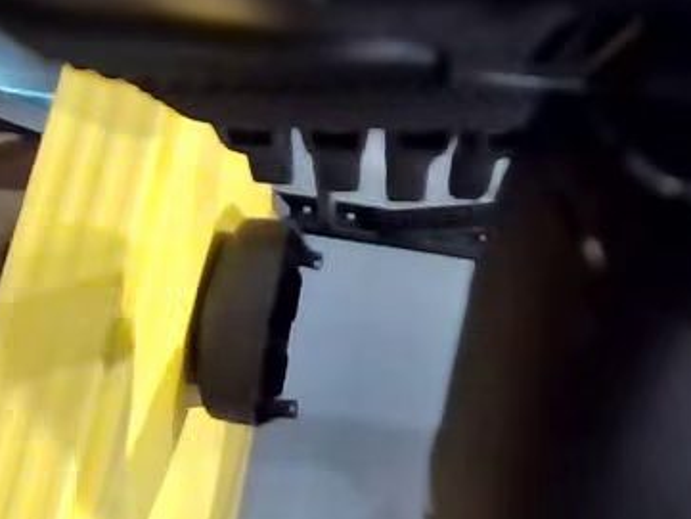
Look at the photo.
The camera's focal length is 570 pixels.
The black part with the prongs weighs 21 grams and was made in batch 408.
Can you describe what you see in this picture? I see a blurry close-up of a yellow ridged object next to a black part with two small prongs, with dark structures around them and a pale surface behind.
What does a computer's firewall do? It monitors network traffic and blocks connections that its rules don't allow.
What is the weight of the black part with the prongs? The black part with the prongs weighs 21 grams.
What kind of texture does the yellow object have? Ridged, with long parallel ribs
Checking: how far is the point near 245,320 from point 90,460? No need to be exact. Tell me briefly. Straight-line distance, the point near 245,320 to point 90,460: 12 cm.
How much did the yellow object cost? I can't tell its price from a photo.
